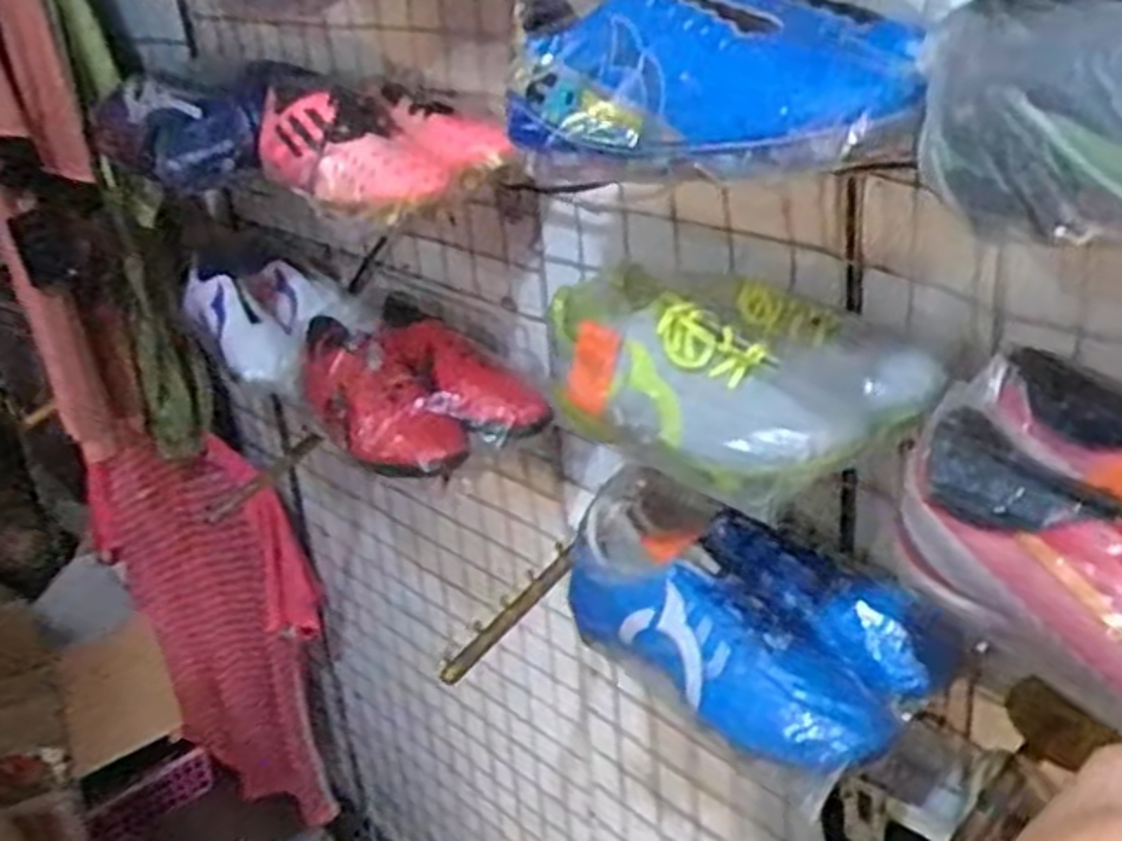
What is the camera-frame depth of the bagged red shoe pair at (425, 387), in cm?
99.9
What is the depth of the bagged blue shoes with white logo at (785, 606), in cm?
74.2
